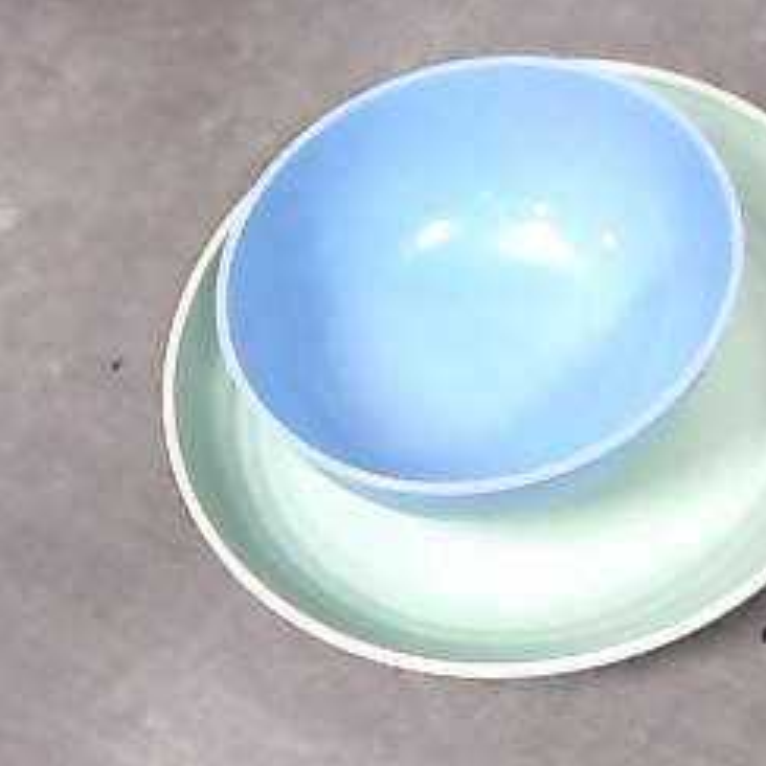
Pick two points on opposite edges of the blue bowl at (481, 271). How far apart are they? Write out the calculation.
Real span ~ 13.4 cm
Edges: (285, 432), (680, 117)
Span in the image = sqrt((680 - 285)**2 + (432 - 117)**2) = 505 px
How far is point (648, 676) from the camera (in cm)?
37.6
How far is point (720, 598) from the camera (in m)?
0.35
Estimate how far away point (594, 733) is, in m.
0.37
